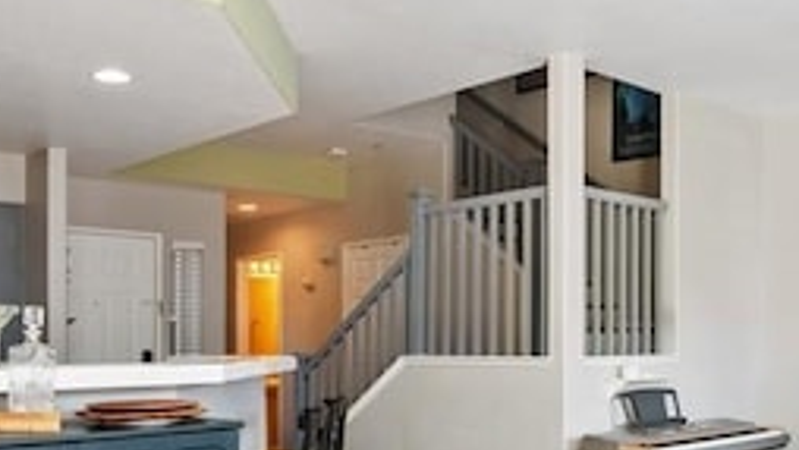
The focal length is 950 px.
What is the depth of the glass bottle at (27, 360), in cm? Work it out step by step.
Edge pixels: (30, 305), (30, 414)
Actual size ≈ 32.0 cm
Size in the image = 414 - 305 = 109 px
Distance = focal length * actual size / size in the image = 950 * 32.0 / 109 = 278.9 cm
